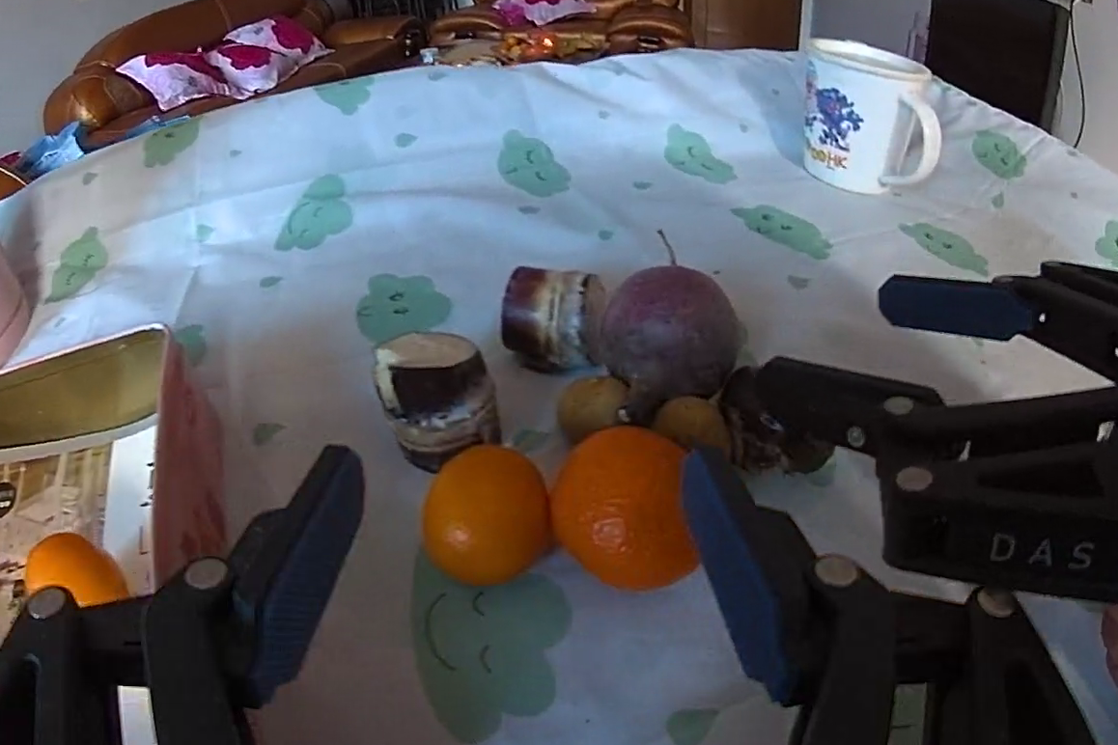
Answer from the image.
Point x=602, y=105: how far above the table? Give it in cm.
About 3.3 cm.
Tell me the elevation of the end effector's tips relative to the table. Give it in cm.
About 5.2 cm.
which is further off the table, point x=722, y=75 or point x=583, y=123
Point x=722, y=75.
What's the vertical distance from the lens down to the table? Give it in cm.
About 15.6 cm.
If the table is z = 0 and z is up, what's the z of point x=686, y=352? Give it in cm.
About 3.4 cm.
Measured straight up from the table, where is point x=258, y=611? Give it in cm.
About 8.4 cm.
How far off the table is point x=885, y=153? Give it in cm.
About 3.2 cm.
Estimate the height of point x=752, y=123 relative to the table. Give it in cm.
About 1.9 cm.
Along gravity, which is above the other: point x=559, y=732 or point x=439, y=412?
Point x=439, y=412.
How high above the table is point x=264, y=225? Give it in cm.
About 0.0 cm.
